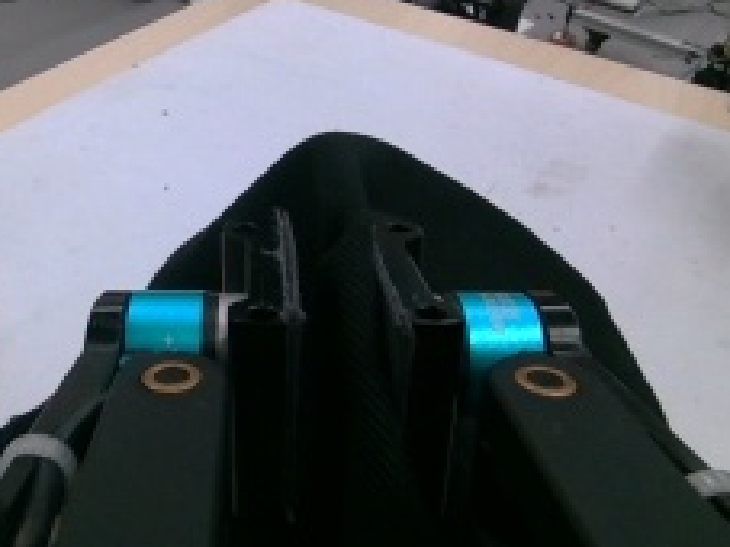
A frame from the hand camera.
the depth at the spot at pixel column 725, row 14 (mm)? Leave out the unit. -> 2687
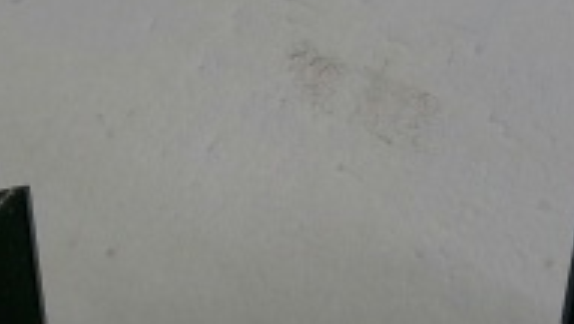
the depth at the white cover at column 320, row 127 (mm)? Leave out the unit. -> 191
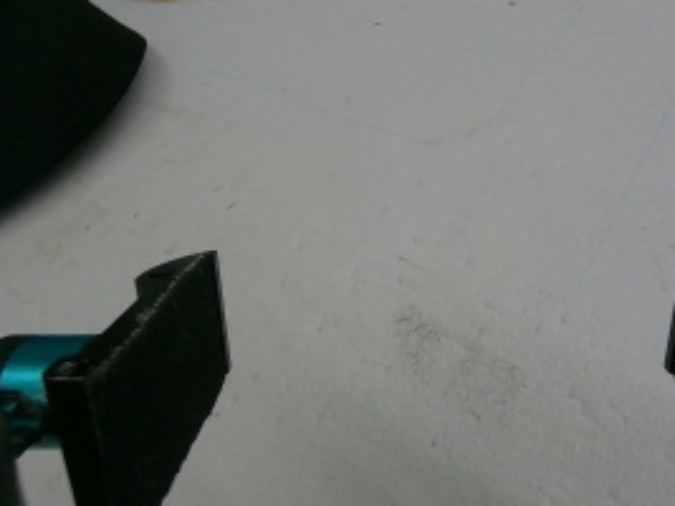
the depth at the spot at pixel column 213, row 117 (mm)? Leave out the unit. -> 296
